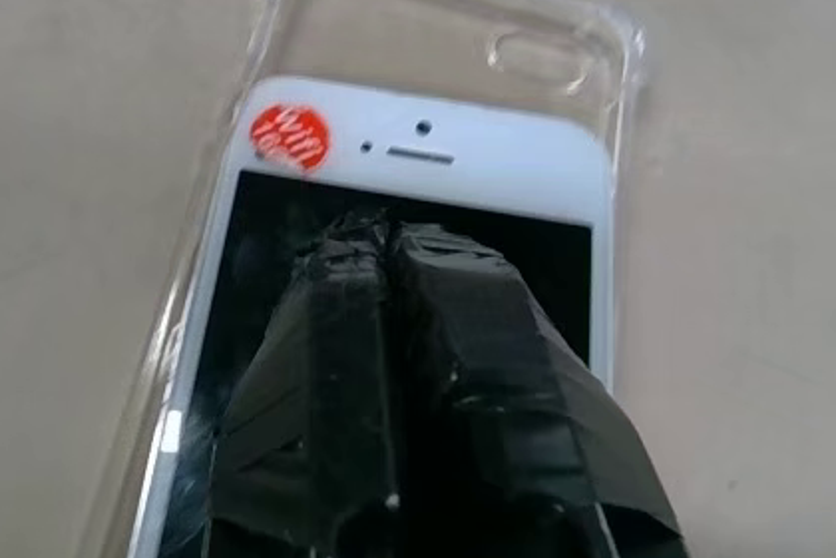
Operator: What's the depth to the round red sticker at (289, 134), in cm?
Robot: The depth is 12.3 cm.
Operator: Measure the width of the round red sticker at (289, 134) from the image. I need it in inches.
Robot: Approximately 0.5 in.
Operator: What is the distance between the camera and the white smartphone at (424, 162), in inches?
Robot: I'd say 4.7 in.
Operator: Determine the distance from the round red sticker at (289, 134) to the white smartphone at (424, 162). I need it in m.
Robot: approx 0.021 m
